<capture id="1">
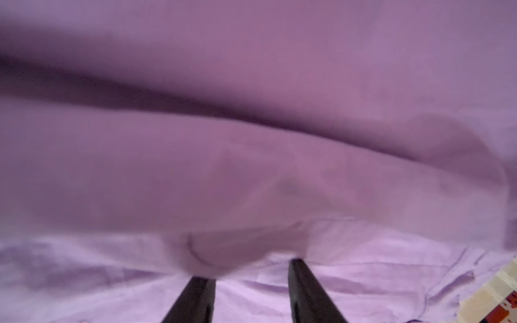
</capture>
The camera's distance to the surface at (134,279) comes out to 0.084 m.
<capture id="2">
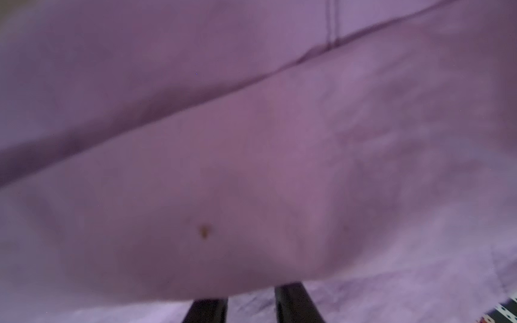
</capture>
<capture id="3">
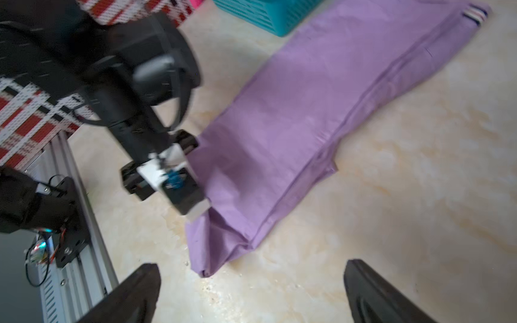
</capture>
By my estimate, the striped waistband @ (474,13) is 0.329 m from the camera.
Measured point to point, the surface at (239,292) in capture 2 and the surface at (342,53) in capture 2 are 0.098 m apart.
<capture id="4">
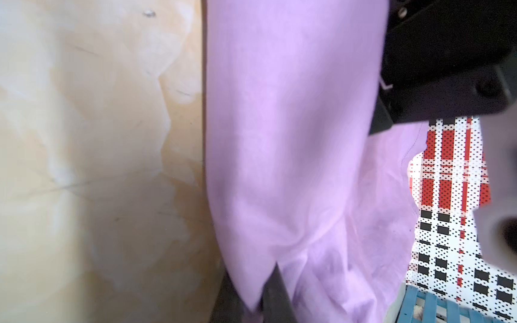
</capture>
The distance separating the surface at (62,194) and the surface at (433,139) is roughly 0.697 m.
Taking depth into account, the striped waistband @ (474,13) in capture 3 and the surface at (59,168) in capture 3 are 0.898 m apart.
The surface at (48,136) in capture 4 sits 0.051 m from the camera.
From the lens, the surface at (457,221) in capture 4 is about 0.514 m away.
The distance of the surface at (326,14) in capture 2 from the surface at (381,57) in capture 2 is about 0.025 m.
